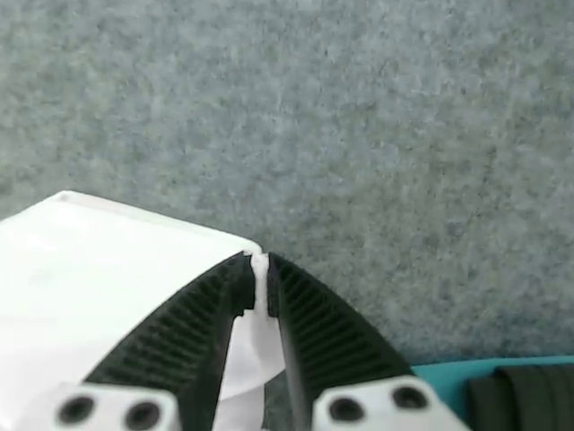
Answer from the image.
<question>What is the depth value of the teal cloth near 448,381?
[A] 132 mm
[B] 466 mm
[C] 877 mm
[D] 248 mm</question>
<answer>A</answer>
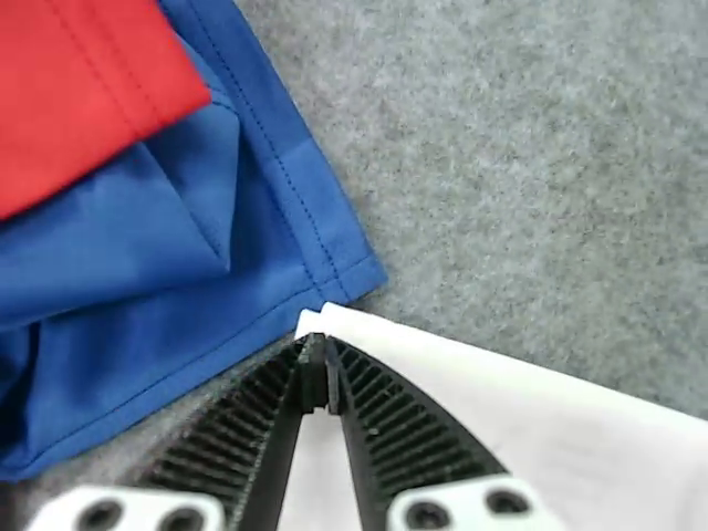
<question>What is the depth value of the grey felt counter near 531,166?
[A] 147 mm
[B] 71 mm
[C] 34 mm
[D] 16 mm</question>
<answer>A</answer>
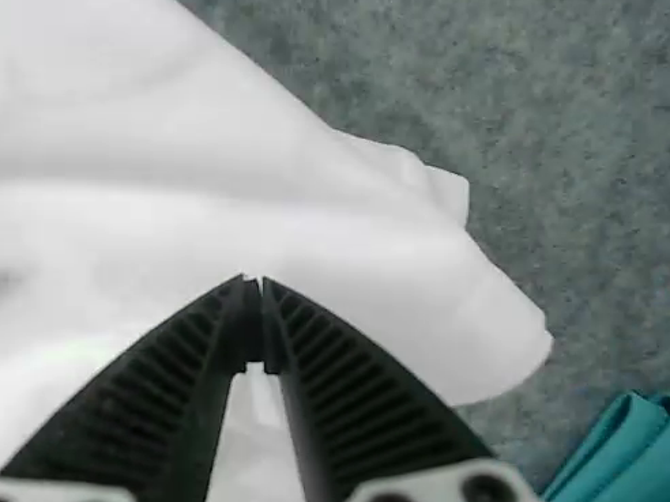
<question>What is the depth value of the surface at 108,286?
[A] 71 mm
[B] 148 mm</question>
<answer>B</answer>
